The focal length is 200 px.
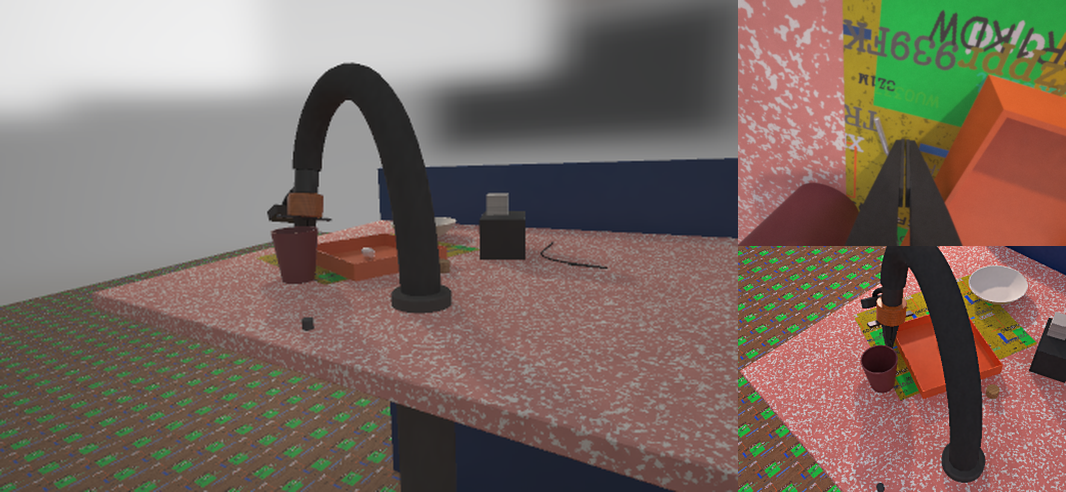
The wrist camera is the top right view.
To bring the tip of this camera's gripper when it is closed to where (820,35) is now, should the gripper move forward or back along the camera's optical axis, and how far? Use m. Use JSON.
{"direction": "back", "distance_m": 0.023}

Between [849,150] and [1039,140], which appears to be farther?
[849,150]

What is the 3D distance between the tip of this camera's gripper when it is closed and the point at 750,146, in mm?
127

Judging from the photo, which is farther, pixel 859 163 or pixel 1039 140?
pixel 859 163

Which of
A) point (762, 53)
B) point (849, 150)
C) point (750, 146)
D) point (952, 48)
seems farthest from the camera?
point (750, 146)

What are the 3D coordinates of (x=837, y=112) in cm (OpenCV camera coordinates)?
(-3.9, -0.6, 11.7)

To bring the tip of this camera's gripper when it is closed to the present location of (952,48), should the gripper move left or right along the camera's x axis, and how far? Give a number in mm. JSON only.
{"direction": "right", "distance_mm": 20}

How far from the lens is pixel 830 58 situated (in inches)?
3.90

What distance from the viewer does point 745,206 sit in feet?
0.711

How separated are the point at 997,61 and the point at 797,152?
0.468 feet

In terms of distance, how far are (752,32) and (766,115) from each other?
5.3 cm

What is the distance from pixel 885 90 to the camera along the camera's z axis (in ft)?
0.333

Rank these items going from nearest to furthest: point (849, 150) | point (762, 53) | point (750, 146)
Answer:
point (762, 53)
point (849, 150)
point (750, 146)

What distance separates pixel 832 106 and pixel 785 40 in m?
0.040

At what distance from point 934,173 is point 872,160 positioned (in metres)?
0.041

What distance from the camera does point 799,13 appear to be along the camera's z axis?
9.1 cm

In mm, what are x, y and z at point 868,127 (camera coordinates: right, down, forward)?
(-20, 3, 117)

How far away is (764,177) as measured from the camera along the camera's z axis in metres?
0.175

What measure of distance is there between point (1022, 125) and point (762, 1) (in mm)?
134

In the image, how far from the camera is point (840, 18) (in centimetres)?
8.8

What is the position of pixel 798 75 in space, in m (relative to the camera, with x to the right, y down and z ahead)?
(-0.057, -0.026, 0.109)

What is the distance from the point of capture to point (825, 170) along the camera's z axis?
150mm

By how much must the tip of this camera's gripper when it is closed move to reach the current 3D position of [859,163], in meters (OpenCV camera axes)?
(-0.032, 0.014, 0.019)

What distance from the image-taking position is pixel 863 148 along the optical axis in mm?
128

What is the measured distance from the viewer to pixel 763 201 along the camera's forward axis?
0.200 metres

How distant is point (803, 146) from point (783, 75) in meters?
0.053
